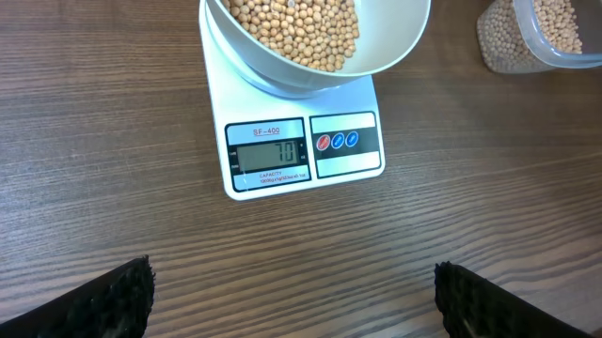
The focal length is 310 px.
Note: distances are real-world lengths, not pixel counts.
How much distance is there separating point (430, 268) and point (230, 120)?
0.244 meters

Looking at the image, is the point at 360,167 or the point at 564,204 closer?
the point at 360,167

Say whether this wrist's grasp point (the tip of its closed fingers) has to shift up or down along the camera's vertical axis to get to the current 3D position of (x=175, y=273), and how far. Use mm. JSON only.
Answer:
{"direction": "down", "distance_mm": 47}

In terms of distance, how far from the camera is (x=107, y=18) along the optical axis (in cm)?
24.5

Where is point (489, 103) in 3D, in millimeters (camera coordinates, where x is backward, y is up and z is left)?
(-370, 81, -229)

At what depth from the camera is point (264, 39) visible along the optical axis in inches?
9.19

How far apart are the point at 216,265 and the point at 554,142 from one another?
44.6 cm

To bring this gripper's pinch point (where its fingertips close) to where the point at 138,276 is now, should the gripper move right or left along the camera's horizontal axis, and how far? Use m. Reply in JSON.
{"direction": "left", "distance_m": 0.046}

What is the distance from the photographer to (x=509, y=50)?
33.9 centimetres

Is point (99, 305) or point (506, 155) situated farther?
point (506, 155)

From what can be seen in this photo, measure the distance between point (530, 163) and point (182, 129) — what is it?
15.96 inches

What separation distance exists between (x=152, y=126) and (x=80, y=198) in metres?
0.074

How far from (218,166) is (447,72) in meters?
0.282

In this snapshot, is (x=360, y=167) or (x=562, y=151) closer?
(x=360, y=167)

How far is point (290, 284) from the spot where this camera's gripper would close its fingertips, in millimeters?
180

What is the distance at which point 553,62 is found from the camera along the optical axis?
316 millimetres

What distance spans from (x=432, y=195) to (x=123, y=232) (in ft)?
0.948

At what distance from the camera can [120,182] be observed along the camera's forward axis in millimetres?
231

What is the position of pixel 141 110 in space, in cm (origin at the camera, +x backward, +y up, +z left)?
(-24.3, 4.8, 12.8)

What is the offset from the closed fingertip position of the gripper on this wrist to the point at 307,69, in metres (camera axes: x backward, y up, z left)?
(-0.085, 0.093, -0.004)

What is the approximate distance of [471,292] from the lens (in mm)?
81

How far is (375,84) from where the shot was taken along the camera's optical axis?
1.048 feet

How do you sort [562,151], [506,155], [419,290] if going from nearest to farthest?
[419,290], [506,155], [562,151]

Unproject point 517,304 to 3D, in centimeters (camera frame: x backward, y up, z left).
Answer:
(-6.7, -3.0, -4.8)

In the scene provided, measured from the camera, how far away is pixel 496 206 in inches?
13.80

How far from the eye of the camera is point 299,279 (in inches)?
10.45

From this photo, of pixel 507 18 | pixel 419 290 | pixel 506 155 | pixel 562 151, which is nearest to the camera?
pixel 419 290
